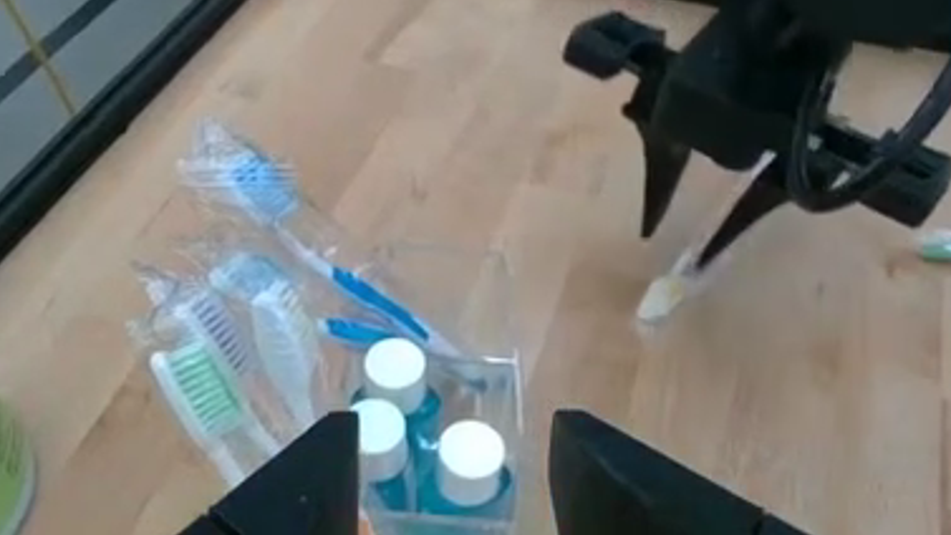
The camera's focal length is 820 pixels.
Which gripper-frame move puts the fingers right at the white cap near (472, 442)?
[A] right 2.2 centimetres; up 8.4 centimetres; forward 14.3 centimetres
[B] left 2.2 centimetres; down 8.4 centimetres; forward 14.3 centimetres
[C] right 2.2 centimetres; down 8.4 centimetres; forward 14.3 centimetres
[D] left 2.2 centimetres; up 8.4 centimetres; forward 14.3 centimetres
[C] right 2.2 centimetres; down 8.4 centimetres; forward 14.3 centimetres
